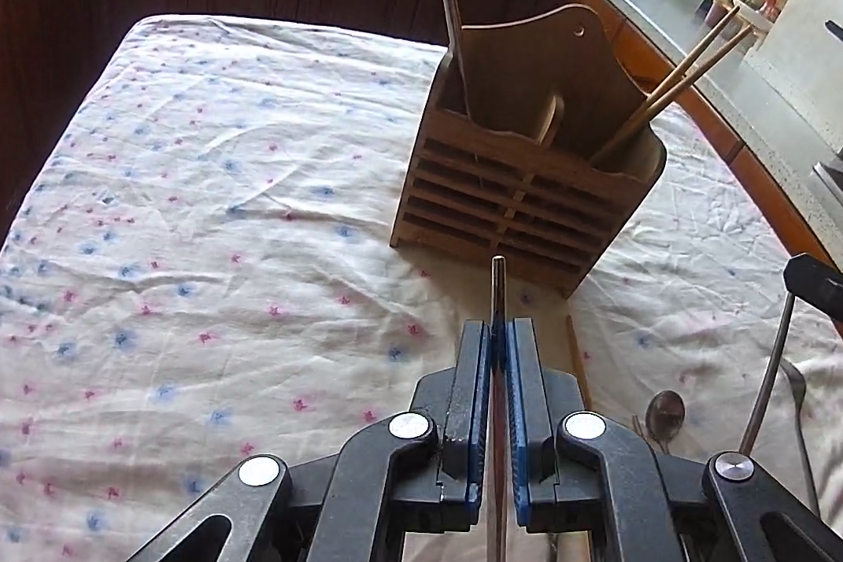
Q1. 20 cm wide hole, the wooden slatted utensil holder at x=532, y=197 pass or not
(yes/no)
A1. yes

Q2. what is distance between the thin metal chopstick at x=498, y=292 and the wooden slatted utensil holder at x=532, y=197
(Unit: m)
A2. 0.158 m

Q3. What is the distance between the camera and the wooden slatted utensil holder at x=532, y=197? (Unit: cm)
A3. 30.6 cm

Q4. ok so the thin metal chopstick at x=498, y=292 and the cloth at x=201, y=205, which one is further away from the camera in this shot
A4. the cloth

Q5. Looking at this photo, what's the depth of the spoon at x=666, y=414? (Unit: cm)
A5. 29.2 cm

